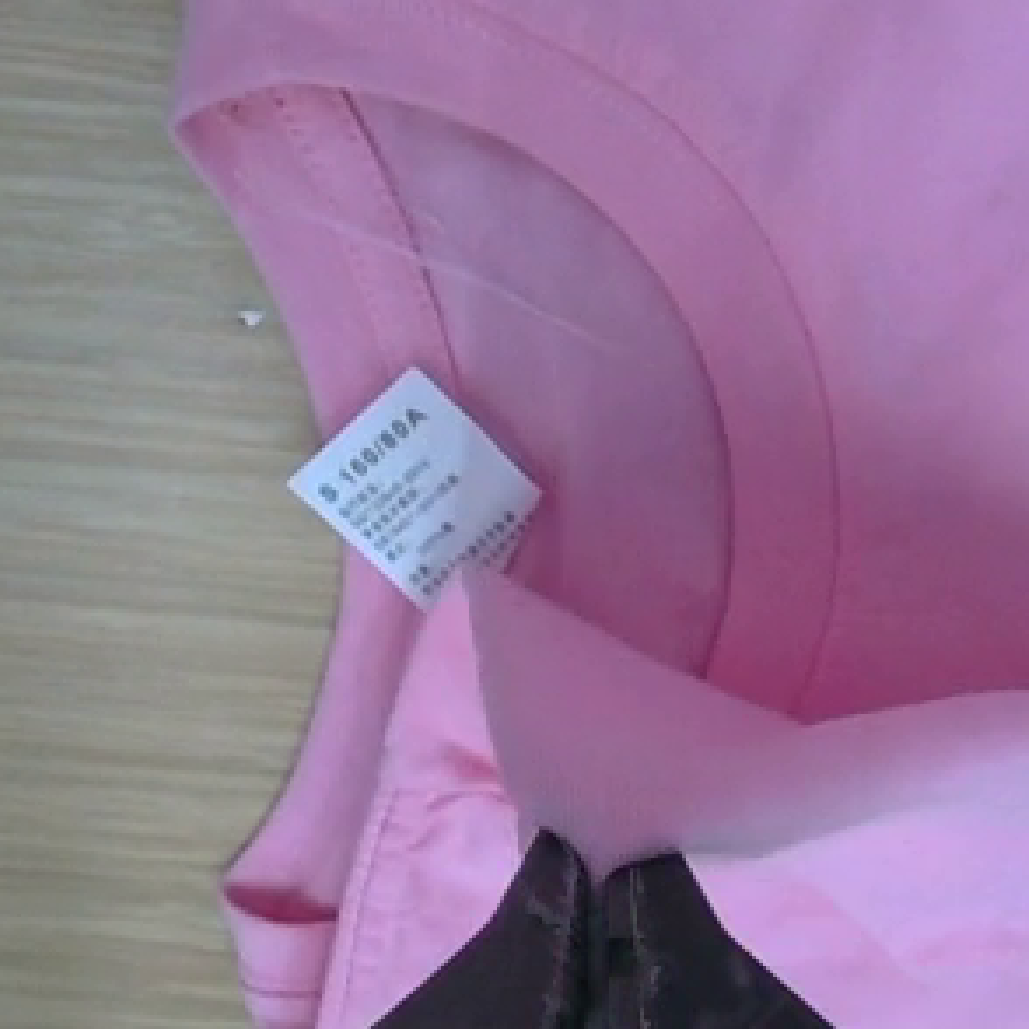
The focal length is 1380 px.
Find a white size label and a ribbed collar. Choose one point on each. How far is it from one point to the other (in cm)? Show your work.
White size label: pixel (414, 488), depth ≈ 23.0 cm
Ribbed collar: pixel (722, 348), depth ≈ 22.2 cm
Difference across the image ≈ 5.5 cm
Depth difference = 23.0 − 22.2 = 0.8 cm
Distance = √(difference across the image² + depth difference²) = √(5.5² + 0.8²) = 5.6 cm
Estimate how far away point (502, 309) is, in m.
0.218
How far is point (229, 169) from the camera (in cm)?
20.5
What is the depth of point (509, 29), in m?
0.197
